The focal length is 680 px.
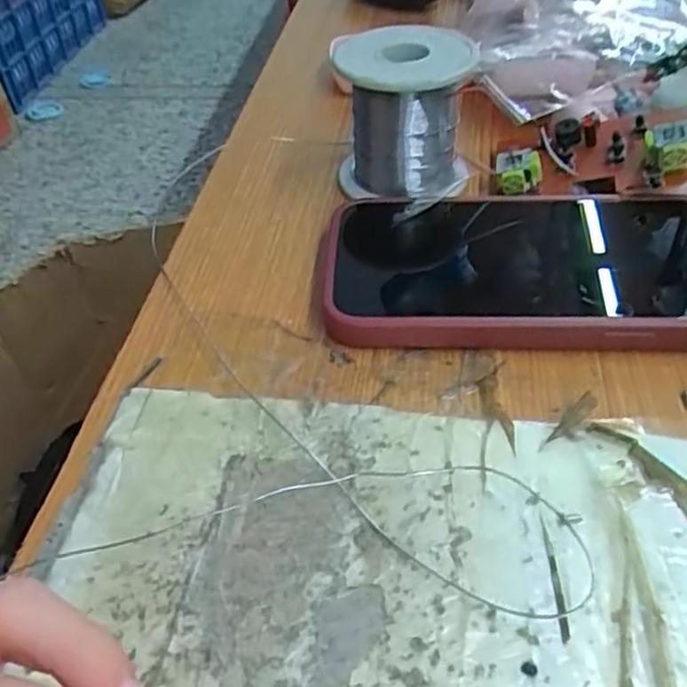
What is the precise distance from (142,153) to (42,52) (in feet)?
2.127

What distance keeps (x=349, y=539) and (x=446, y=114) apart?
0.193m

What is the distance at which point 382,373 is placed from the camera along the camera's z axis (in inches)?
9.77

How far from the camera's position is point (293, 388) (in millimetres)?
246

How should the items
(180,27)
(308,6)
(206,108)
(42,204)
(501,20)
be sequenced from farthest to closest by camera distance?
(180,27) → (206,108) → (42,204) → (308,6) → (501,20)

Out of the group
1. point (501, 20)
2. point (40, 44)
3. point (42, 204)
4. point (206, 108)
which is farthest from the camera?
point (40, 44)

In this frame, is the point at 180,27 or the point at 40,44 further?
the point at 180,27

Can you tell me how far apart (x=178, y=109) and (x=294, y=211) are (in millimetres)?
1911

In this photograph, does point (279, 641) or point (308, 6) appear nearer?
point (279, 641)

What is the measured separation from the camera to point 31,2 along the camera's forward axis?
2011mm

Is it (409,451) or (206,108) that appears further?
(206,108)

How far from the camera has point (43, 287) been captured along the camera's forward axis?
2.417ft

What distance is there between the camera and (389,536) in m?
0.201

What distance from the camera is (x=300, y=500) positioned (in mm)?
211

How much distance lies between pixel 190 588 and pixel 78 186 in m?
1.750

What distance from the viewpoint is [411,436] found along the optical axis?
0.226 m

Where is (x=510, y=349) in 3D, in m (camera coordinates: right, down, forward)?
(0.062, 0.002, 0.252)

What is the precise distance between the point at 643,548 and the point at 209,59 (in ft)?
7.926

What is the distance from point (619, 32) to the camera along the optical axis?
351 mm

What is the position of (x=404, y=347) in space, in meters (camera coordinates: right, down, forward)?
(0.023, 0.001, 0.256)

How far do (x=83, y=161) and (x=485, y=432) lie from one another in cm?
187.9

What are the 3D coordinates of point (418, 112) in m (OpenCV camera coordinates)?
(0.033, -0.100, 0.296)

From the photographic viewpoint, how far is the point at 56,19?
7.302 feet
